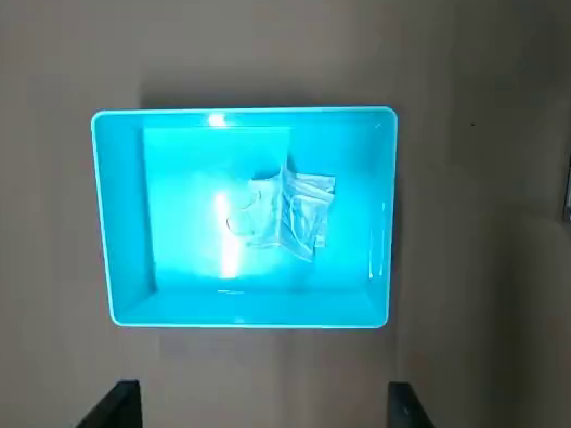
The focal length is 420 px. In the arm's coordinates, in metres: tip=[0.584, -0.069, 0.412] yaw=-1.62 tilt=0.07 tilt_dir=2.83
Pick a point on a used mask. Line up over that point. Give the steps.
Used mask: pixel (293, 209)
Where the gripper would land: (293, 234)
Offset right in the image ≈ 0.000 m
Offset up in the image ≈ 0.031 m
Image right, in the arm's axes = (cos(yaw), sin(yaw)) = (cos(-1.62), sin(-1.62)) = (-0.049, -0.999)
Image up, in the arm's axes = (-sin(yaw), cos(yaw)) = (0.999, -0.049)
Move = offset right * image right + offset up * image up = 0.000 * (-0.049, -0.999) + 0.031 * (0.999, -0.049) = (0.031, -0.002) m
New position = tip + move = (0.584, -0.069) + (0.031, -0.002) = (0.615, -0.071) m
Length of the move = sqrt(0.031^2 + (-0.002)^2) = 0.031 m
Already lined up (within 0.02 m)? 0.031 >= 0.02, so no
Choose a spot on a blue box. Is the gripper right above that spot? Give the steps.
Blue box: pixel (256, 322)
Where the gripper would land: (293, 234)
Offset right in the image ≈ -0.041 m
Offset up in the image ≈ -0.091 m
Image right, in the arm's axes = (cos(yaw), sin(yaw)) = (cos(-1.62), sin(-1.62)) = (-0.049, -0.999)
Image up, in the arm's axes = (-sin(yaw), cos(yaw)) = (0.999, -0.049)
Move = offset right * image right + offset up * image up = -0.041 * (-0.049, -0.999) + (-0.091) * (0.999, -0.049) = (-0.089, 0.045) m
New position = tip + move = (0.584, -0.069) + (-0.089, 0.045) = (0.495, -0.024) m
Length of the move = sqrt((-0.089)^2 + 0.045^2) = 0.100 m
Lined up (within 0.02 m)? 0.100 >= 0.02, so no
